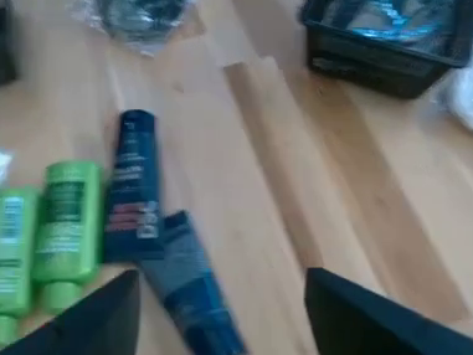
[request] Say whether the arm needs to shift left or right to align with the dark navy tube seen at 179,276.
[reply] Left
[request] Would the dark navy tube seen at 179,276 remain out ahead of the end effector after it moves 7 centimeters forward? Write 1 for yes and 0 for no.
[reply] 1
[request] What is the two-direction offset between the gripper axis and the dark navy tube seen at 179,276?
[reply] 1.8 centimeters left, then 6.1 centimeters down
